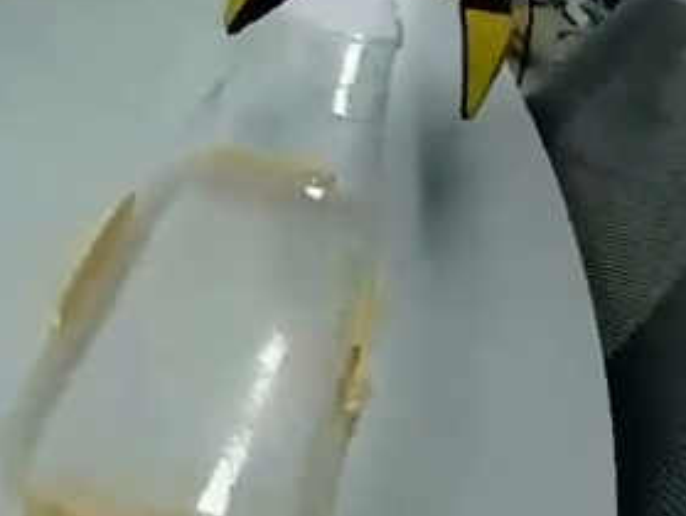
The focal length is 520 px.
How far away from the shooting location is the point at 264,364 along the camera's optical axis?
0.186 metres

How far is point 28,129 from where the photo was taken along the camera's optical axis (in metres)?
0.266

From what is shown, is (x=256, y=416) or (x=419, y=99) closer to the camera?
(x=256, y=416)

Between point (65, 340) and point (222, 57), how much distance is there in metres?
0.267

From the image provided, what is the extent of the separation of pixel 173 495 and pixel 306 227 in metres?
0.138

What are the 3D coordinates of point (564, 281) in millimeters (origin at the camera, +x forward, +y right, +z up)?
(265, 121, -8)

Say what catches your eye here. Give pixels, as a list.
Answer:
- clear container (202, 364)

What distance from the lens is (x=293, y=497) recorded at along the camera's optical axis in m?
0.153

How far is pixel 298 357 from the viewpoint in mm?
191

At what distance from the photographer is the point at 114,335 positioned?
17.9 cm

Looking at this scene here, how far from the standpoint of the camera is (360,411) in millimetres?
181

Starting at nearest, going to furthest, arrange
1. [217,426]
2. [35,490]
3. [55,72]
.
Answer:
[35,490], [217,426], [55,72]

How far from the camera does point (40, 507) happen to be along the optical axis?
127 mm

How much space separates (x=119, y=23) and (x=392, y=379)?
1.272 feet

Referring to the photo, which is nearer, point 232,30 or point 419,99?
point 232,30

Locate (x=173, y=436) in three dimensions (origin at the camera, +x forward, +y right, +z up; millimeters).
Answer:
(158, -55, -58)

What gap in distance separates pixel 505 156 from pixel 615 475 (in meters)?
0.220

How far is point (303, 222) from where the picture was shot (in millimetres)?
246
